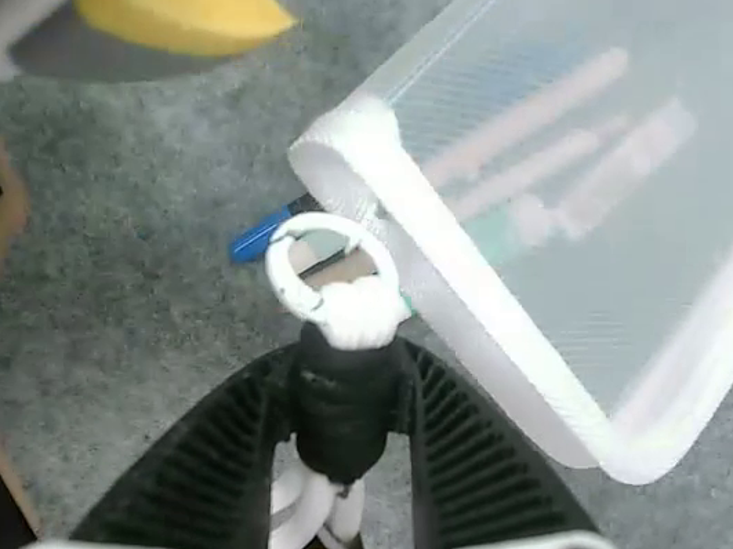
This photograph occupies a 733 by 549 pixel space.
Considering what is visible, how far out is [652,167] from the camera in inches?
8.91

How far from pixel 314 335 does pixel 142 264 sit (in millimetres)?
130

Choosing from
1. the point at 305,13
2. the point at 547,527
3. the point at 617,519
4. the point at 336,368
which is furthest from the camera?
the point at 617,519

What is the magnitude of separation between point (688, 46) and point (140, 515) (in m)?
0.228

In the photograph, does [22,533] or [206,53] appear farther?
[22,533]

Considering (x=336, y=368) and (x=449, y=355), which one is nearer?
(x=336, y=368)

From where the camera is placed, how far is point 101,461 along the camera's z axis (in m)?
0.245

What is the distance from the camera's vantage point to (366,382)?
0.379ft

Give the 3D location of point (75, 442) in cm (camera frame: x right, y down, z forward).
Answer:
(-11.1, 6.4, 24.3)

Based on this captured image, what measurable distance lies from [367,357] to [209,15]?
0.235 feet

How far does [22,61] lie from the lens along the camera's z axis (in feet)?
0.371

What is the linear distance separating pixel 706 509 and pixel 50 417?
270 mm

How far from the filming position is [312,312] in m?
0.115

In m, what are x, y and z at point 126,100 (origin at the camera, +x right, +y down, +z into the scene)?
(-0.081, -0.059, 0.215)

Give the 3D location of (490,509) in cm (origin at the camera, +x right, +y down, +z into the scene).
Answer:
(1.7, 3.3, 8.8)

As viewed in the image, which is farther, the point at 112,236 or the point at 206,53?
the point at 112,236

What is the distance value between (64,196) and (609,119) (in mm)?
193

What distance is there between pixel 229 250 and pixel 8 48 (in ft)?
0.407

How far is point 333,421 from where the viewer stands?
11.6 cm

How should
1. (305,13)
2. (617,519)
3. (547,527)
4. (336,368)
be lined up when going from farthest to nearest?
(617,519) > (305,13) > (336,368) > (547,527)

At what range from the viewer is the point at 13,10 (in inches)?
4.09

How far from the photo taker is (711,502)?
266mm

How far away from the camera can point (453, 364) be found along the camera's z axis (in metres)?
0.246
